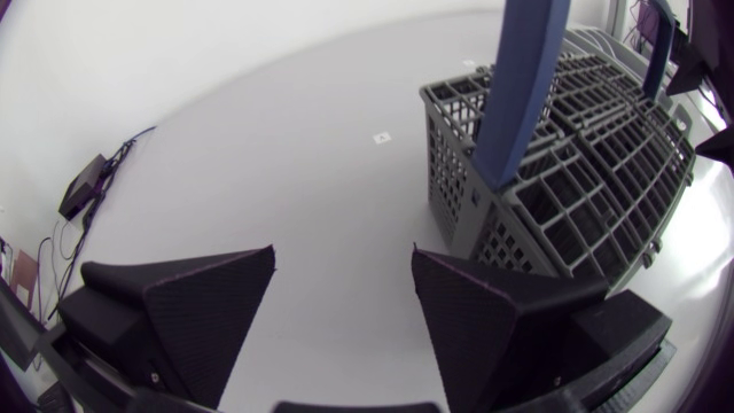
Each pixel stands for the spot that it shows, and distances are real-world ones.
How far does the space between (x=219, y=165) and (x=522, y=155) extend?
1.201 ft

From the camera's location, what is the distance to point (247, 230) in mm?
259

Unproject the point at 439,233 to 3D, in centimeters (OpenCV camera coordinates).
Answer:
(7.2, 4.0, 21.4)

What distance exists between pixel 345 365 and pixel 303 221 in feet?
0.461

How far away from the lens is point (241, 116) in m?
0.411

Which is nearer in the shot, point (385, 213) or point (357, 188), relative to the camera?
point (385, 213)

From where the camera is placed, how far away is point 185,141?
41.7 centimetres

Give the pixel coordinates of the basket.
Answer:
[574, 171]

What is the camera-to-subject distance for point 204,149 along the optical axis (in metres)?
0.377

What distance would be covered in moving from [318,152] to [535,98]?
0.267 metres

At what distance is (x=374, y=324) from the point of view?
18.0 cm

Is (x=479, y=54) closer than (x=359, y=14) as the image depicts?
Yes

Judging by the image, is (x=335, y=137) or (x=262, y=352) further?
(x=335, y=137)

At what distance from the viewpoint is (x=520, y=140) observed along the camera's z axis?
0.075 m

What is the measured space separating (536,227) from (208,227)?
1.029 feet

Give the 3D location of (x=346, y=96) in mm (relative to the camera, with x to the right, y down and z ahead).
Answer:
(-14, -134, 369)

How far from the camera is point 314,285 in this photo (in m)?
0.209

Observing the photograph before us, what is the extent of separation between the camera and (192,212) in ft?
0.966
